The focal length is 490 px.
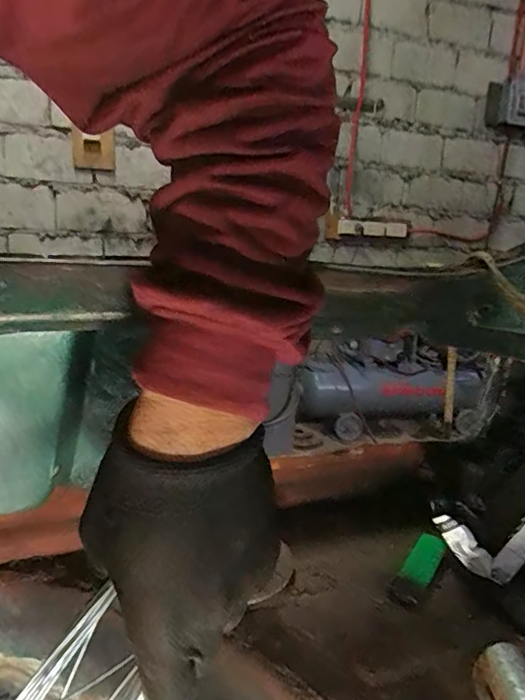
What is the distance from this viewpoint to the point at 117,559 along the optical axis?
0.731ft

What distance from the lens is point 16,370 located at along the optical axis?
0.34m

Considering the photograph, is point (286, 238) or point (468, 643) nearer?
point (286, 238)

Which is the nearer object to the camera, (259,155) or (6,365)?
(259,155)

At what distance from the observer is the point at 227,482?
0.763 feet

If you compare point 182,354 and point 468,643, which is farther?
point 468,643

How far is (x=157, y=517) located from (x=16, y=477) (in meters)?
0.20

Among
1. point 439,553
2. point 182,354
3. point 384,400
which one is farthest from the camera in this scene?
point 384,400

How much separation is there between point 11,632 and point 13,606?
0.02m

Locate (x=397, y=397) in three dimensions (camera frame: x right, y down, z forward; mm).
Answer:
(149, 53, 546)

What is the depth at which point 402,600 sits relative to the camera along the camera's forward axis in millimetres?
372

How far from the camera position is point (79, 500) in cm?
40.5

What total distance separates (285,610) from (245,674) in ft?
0.19

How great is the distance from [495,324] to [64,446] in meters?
0.34

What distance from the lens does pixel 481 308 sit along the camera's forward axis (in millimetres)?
380

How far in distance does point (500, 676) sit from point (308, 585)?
14.3 cm

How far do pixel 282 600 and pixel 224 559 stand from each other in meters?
0.17

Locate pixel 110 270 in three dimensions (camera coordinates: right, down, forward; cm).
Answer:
(-8.7, -4.6, 28.4)

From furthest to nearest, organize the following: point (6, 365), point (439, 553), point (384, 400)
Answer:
point (384, 400) > point (439, 553) > point (6, 365)

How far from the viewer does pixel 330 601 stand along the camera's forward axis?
1.218 feet

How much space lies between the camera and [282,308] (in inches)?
9.40

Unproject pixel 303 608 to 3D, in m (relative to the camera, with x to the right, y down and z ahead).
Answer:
(0.030, 0.189, 0.362)

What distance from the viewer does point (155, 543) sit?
21.4cm
